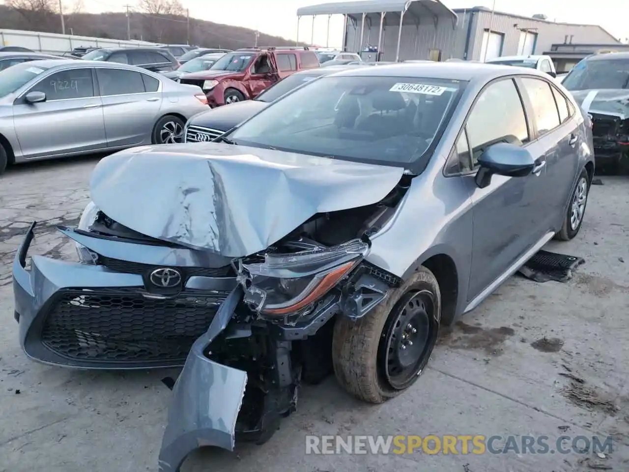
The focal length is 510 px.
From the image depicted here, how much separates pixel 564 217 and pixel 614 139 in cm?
367

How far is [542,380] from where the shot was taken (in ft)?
9.61

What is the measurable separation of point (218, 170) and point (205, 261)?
0.46 metres

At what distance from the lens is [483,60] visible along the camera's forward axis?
30.0 metres

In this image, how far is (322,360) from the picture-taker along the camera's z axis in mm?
2572

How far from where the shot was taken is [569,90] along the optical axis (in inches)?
336

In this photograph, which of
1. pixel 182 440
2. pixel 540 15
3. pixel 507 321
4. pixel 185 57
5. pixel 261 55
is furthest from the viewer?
pixel 540 15

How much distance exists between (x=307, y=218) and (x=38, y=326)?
147 cm

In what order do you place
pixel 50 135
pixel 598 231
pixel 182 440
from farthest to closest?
pixel 50 135 > pixel 598 231 > pixel 182 440

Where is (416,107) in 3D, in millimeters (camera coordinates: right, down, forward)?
(627, -790, 3156)

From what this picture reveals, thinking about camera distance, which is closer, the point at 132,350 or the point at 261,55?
the point at 132,350

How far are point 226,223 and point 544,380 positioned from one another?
79.5 inches

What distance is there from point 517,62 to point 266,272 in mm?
14244

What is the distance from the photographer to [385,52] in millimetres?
33125

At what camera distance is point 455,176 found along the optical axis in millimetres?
2836

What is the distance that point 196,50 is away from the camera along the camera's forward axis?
80.0 feet

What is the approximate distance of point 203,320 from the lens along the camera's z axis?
241cm

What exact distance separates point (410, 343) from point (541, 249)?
8.77 feet

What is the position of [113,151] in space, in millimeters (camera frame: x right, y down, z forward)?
(-3412, -1433, 8727)

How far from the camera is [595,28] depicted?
45125 millimetres

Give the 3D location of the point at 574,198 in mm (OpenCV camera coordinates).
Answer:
(2415, -350, 4773)

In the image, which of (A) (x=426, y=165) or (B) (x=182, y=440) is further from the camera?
(A) (x=426, y=165)
